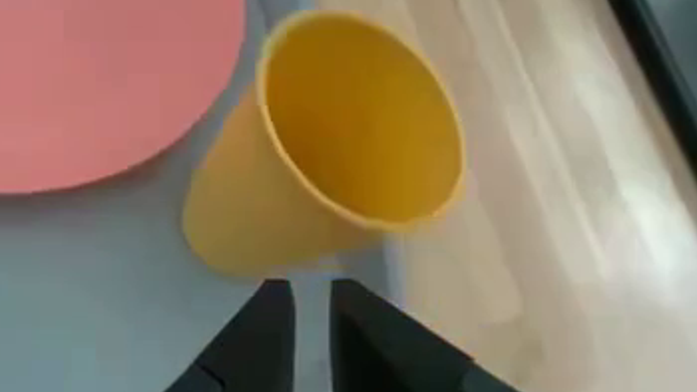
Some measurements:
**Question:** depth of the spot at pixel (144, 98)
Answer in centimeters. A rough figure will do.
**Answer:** Around 29 centimeters

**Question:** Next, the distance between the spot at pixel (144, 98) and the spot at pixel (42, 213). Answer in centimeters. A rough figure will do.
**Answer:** Around 7 centimeters

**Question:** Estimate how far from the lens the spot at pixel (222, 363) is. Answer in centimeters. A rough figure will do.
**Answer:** Around 8 centimeters

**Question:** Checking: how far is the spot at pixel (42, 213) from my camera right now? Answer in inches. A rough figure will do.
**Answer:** Around 10 inches

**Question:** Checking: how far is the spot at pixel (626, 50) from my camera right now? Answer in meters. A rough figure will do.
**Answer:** Around 0.58 meters

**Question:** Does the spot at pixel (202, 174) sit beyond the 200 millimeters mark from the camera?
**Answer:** Yep

